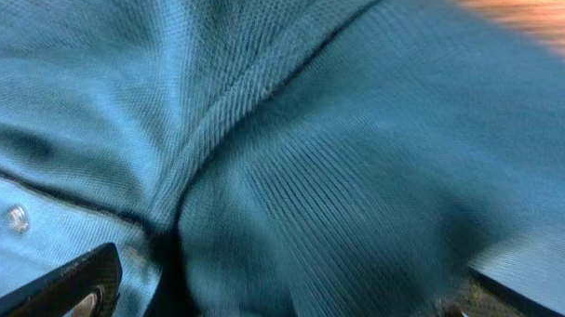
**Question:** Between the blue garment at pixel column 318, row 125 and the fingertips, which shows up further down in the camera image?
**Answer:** The fingertips.

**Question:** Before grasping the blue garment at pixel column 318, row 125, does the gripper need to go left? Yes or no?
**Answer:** No

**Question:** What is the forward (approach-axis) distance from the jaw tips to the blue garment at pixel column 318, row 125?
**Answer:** 14 mm forward.

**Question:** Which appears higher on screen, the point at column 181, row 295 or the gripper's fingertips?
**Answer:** The gripper's fingertips.

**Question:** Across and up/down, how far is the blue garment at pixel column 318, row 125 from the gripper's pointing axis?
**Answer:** 14 mm right and 40 mm up.

